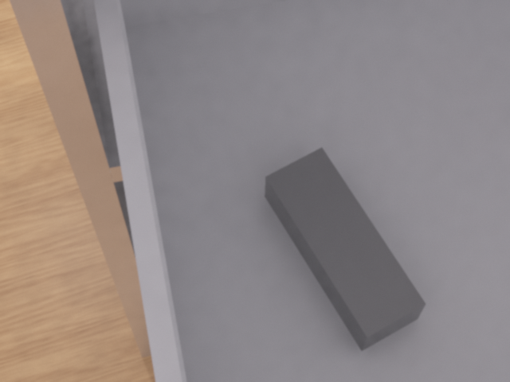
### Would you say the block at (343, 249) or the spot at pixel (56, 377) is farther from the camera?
spot at pixel (56, 377)

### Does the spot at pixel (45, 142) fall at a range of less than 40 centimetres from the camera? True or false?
False.

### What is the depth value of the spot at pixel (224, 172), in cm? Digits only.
47.1

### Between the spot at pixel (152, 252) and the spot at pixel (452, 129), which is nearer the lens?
spot at pixel (152, 252)

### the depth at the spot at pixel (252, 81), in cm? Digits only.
48.9

